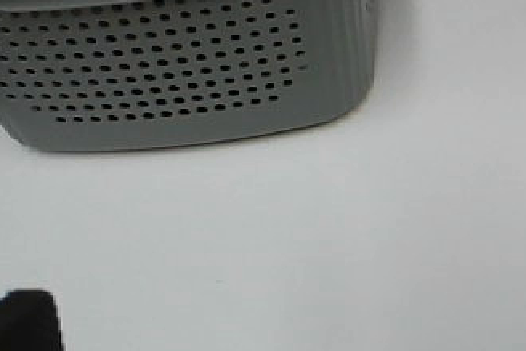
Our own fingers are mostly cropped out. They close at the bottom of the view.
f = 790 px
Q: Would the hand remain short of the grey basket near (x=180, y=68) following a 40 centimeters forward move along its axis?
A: No
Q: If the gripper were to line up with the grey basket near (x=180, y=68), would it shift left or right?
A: Left
